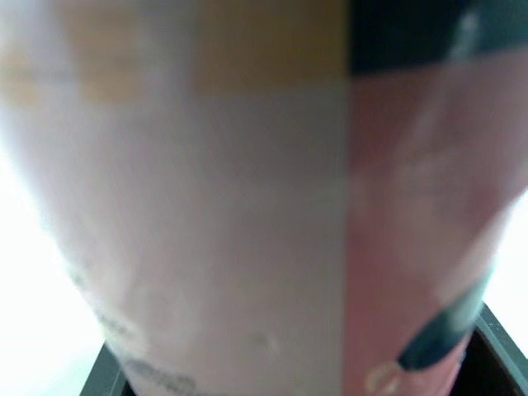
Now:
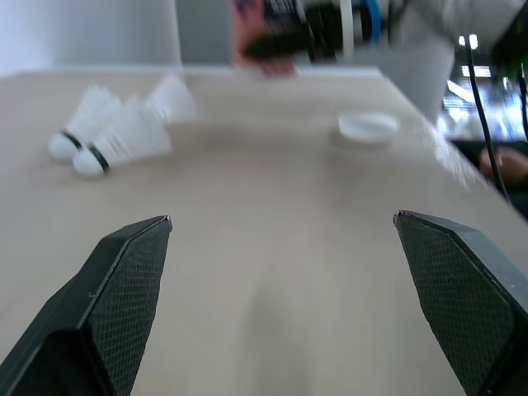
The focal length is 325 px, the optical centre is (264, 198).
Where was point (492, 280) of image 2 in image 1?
on the gripper
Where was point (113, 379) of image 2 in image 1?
on the gripper
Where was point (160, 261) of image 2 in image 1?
on the gripper
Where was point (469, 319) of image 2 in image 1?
on the gripper
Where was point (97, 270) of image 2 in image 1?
on the gripper
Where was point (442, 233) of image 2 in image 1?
on the gripper
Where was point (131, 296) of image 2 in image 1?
on the gripper
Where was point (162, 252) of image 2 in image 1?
on the gripper
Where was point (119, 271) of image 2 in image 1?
on the gripper
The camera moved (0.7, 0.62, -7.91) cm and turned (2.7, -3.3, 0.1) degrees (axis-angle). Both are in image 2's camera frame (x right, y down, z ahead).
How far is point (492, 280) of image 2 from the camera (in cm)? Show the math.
Same point in image 1: it moves with the camera, so can't triangulate
Depth by eye ~ 6.2 cm
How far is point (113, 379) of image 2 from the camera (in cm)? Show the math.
Same point in image 1: it moves with the camera, so can't triangulate
Depth by eye ~ 6.3 cm
